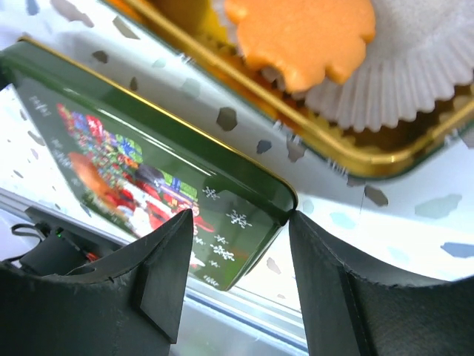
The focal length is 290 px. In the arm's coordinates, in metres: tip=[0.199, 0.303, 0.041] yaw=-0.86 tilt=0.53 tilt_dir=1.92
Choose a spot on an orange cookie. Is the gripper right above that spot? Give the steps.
Orange cookie: pixel (304, 34)
Going straight down, the gripper lands at: (240, 217)
Gap right in the image ~ 0.024 m
Gap up in the image ~ 0.089 m
Image right, in the arm's axes = (cos(yaw), sin(yaw)) = (cos(-0.86), sin(-0.86)) = (0.652, -0.758)
Image up, in the arm's axes = (-sin(yaw), cos(yaw)) = (0.758, 0.652)
Move = gap right * image right + gap up * image up = 0.024 * (0.652, -0.758) + 0.089 * (0.758, 0.652) = (0.083, 0.040) m
Goal = tip + move = (0.199, 0.303) + (0.083, 0.040) = (0.282, 0.343) m
Length of the move = sqrt(0.083**2 + 0.040**2) = 0.092 m
Lined up (within 0.02 m)? 0.092 >= 0.02, so no
